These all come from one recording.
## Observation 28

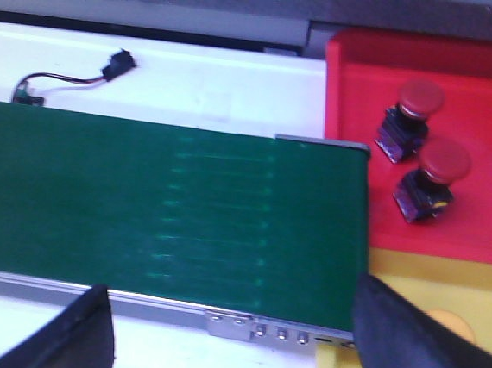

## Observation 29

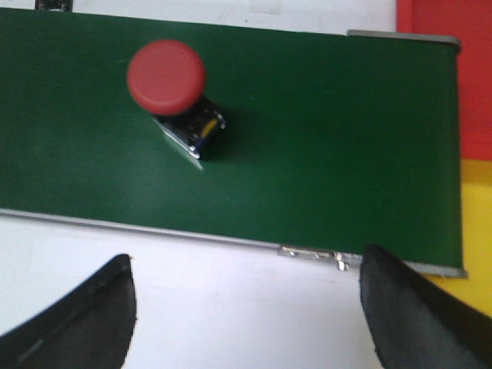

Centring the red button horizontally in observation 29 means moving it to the right.
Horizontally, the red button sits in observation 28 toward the right.
